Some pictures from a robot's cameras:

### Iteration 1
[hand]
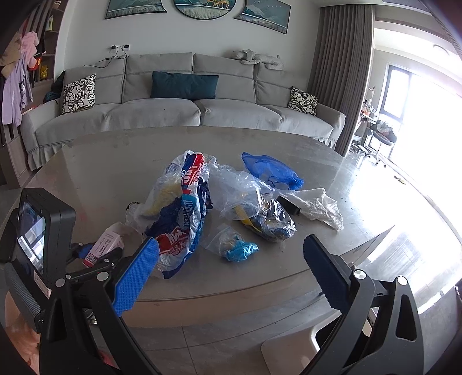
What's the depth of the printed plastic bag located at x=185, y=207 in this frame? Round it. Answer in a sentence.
The printed plastic bag located at x=185, y=207 is at a depth of 9 in.
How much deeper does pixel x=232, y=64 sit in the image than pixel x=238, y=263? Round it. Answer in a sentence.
How much farther pixel x=232, y=64 is than pixel x=238, y=263 from the camera: 55 in.

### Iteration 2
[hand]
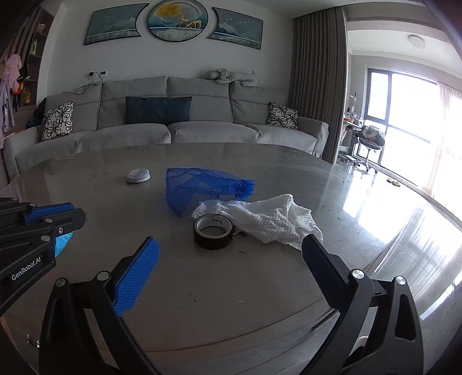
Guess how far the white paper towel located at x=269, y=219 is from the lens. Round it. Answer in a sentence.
From the viewpoint of this photo, the white paper towel located at x=269, y=219 is 9 in away.
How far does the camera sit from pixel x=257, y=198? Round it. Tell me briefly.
Pixel x=257, y=198 appears at a camera distance of 13 in.
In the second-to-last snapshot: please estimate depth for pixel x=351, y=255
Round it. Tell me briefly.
The camera sees pixel x=351, y=255 at a depth of 12 in.
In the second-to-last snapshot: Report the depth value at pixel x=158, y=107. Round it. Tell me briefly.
The depth of pixel x=158, y=107 is 44 in.
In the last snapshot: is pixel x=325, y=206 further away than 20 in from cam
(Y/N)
N
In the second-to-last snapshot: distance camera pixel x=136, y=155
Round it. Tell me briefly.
Pixel x=136, y=155 sits 18 in from the camera.
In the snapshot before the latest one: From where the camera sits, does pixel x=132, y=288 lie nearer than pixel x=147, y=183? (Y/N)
Y
